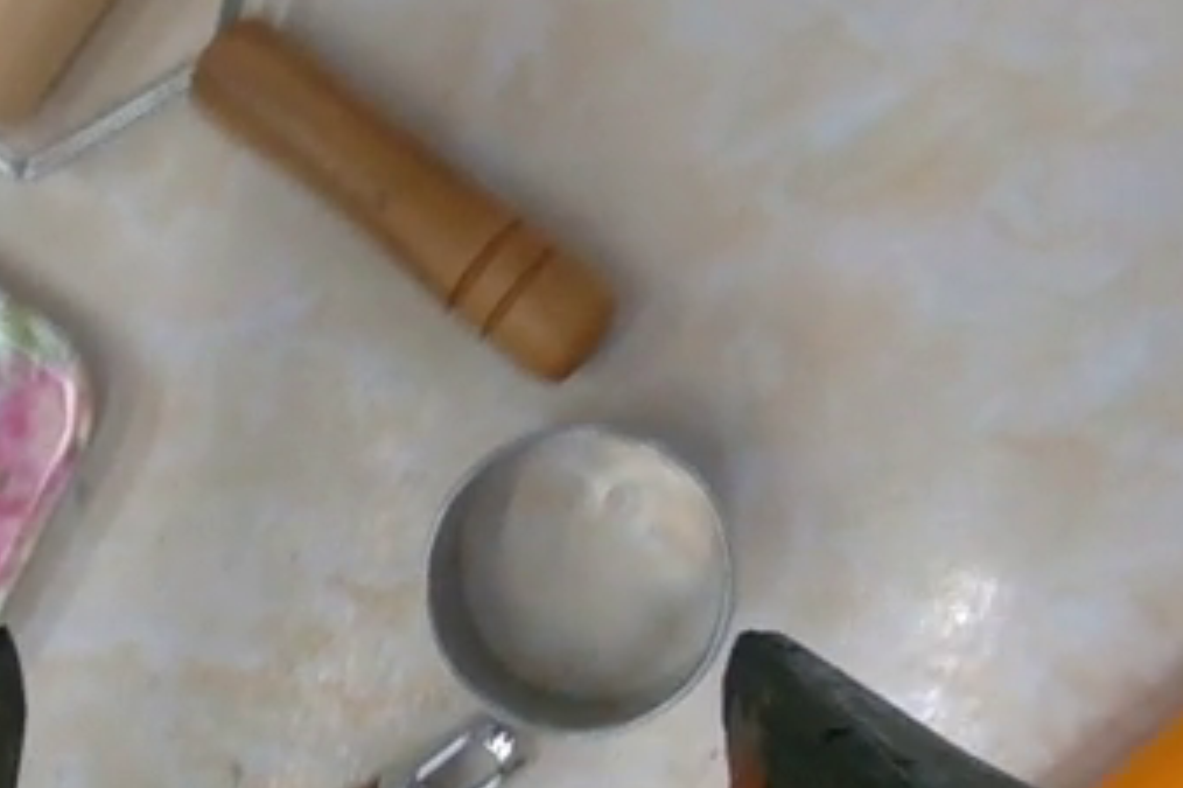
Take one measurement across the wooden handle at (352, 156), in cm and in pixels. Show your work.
Actual size ≈ 11.6 cm
Edge pixels: (212, 45), (594, 347)
Size in the image = √((594 - 212)² + (347 - 45)²) = 487 px
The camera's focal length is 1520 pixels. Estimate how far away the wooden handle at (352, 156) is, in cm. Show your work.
Depth = focal length · actual size / size in the image = 1520 · 11.6 / 487 = 36.2 cm
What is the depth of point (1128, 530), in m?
0.345
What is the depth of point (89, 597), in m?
0.402
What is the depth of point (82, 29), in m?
0.380
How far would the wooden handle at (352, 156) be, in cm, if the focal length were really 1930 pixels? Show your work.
Depth = focal length · actual size / size in the image = 1930 · 11.6 / 487 = 46.0 cm
